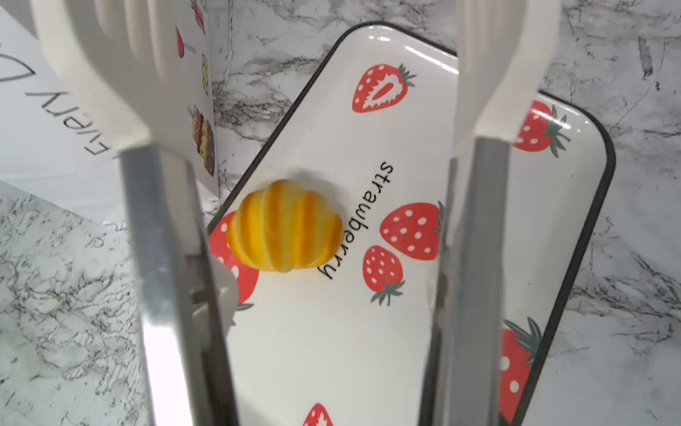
What's the depth to the strawberry tray @ column 366, row 367, in cm?
Answer:
30.4 cm
what is distance between the spot at column 610, row 245 and the spot at column 78, row 356
Answer in cm.
Answer:
43.9 cm
In this picture, how far from the camera is the spot at column 246, row 110, in cm?
Answer:
37.5 cm
